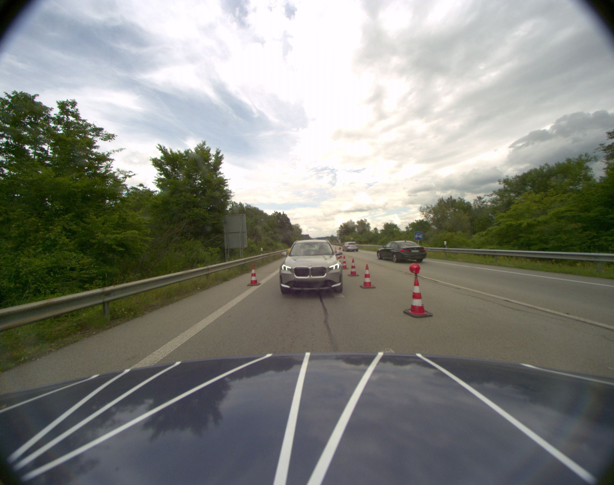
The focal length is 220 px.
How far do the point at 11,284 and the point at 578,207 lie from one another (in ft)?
87.9

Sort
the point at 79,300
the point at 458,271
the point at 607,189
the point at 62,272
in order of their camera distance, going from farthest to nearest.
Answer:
1. the point at 607,189
2. the point at 458,271
3. the point at 62,272
4. the point at 79,300

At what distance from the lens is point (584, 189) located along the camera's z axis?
13.6m

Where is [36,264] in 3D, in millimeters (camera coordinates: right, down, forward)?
(-6446, 464, 5115)

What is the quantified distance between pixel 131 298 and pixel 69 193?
159 inches

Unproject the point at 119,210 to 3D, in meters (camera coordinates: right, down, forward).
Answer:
(-7.02, -1.29, 8.02)

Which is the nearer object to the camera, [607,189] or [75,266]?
[75,266]

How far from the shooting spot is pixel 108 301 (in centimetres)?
445

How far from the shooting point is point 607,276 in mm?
7705

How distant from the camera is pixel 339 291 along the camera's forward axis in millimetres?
5753

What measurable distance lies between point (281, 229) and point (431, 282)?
140 feet

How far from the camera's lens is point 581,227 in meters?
12.7

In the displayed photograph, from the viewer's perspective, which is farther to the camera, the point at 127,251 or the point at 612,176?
the point at 612,176

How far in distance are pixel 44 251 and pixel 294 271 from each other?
6.60 m

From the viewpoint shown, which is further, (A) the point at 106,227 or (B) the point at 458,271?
(B) the point at 458,271

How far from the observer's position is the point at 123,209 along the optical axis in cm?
942

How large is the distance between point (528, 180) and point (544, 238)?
63.3m

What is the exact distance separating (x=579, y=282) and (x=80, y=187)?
1643cm

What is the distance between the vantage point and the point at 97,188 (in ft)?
22.7

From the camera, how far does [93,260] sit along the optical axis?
6698mm

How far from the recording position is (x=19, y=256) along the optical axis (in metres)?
5.66

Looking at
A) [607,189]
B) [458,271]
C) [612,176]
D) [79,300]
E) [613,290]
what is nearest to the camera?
[79,300]

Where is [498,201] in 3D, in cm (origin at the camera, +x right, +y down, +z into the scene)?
(4592, -1043, 5203)
